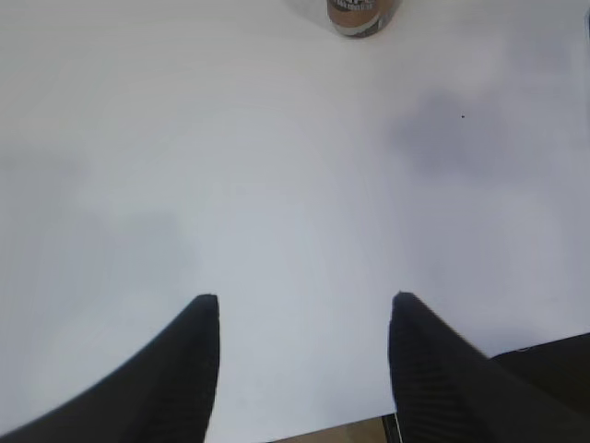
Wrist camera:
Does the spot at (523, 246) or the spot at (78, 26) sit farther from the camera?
Probably the spot at (78, 26).
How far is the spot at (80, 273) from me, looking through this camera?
Depth: 406 millimetres.
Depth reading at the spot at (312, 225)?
The spot at (312, 225) sits about 388 millimetres away.
